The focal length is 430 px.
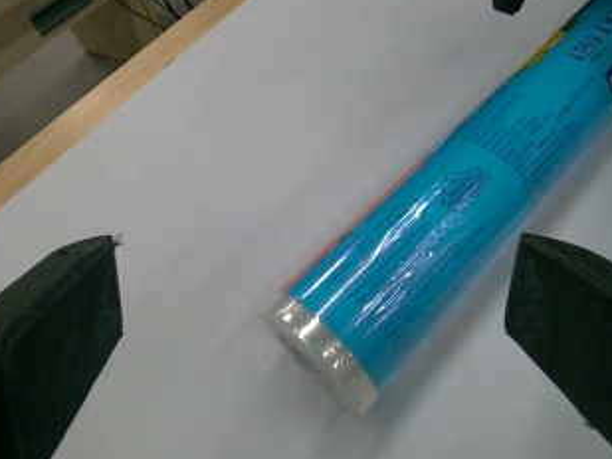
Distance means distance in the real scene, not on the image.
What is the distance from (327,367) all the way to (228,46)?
14.05 inches

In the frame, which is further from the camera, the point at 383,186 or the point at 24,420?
the point at 383,186

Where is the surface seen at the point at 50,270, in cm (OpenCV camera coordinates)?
(-4.6, 0.7, 7.4)

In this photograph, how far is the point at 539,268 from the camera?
0.298ft

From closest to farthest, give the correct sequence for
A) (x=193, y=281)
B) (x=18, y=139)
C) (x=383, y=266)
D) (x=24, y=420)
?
(x=24, y=420)
(x=383, y=266)
(x=193, y=281)
(x=18, y=139)

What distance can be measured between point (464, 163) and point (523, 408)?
0.105m

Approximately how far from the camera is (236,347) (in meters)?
0.222

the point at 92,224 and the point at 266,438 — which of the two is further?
the point at 92,224

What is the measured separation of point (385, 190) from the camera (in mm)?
270

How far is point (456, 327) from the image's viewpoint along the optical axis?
0.693ft

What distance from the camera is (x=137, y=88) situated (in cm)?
43.8

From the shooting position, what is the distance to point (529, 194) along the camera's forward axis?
0.199 m

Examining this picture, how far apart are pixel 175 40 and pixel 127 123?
17.2 cm

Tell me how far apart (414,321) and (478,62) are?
243 millimetres

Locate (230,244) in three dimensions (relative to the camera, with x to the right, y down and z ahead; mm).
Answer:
(-47, 9, 265)

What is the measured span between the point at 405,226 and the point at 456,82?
0.627ft

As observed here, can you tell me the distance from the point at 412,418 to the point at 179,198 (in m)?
0.202

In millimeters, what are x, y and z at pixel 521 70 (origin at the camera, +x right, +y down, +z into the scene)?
(108, -80, 226)

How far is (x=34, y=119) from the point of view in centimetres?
150.6

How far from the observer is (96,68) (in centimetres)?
165.3

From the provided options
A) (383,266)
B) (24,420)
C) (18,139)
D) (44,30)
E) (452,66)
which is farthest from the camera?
(18,139)

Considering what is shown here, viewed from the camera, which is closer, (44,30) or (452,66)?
(452,66)

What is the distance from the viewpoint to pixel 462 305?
218 millimetres
